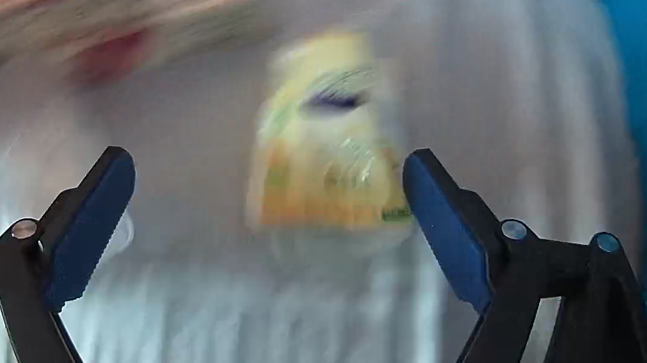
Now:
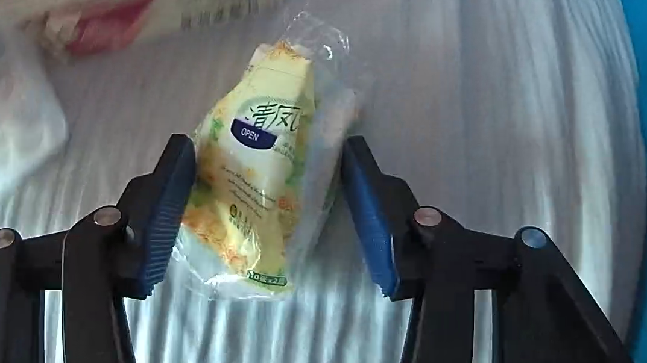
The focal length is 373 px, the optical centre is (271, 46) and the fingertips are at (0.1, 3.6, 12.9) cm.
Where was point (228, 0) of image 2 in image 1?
[221, 28]
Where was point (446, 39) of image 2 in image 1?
[434, 57]
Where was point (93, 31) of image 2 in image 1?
[97, 58]
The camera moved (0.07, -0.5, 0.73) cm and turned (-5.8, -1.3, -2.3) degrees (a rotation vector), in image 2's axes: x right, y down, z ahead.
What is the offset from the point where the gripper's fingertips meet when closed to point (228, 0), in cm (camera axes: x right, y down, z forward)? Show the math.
In image 1: (221, 28)
Lens distortion: too large to triangulate
Estimated depth ≈ 16.0 cm
Right of the camera = (x - centre x) · depth / focal length = (228 - 271) · 16.0 / 373 = -1.8 cm
Down from the camera = (y - centre y) · depth / focal length = (0 - 46) · 16.0 / 373 = -2.0 cm
Offset = (right, down, depth) - fingertips = (-1.8, -2.0, 16.0) - (0.1, 3.6, 12.9) = (-1.9, -5.6, 3.1) cm
Between the fingers? no
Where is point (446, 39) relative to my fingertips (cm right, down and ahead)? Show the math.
In image 1: (434, 57)
Lens distortion: too large to triangulate
Estimated depth ≈ 15.6 cm
Right of the camera ≈ 7.9 cm
Down from the camera ≈ -0.3 cm
Offset = (right, down, depth) - fingertips = (7.9, -0.3, 15.6) - (0.1, 3.6, 12.9) = (7.8, -3.9, 2.7) cm
Between the fingers? no
